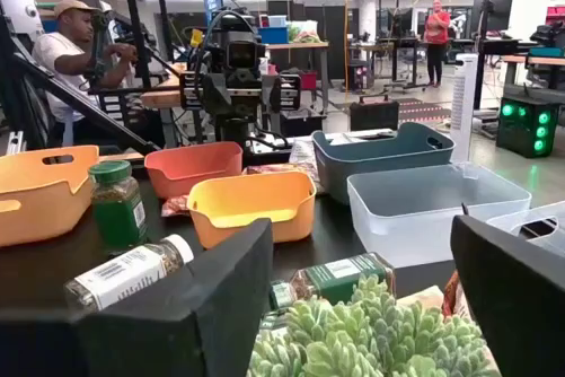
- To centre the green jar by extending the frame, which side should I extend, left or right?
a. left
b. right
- a
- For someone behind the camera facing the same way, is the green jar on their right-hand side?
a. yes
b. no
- b
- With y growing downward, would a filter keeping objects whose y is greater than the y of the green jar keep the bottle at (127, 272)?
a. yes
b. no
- a
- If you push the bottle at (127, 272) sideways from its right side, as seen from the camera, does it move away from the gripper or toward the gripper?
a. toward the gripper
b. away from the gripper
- b
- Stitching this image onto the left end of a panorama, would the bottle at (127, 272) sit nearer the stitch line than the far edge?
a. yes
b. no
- b
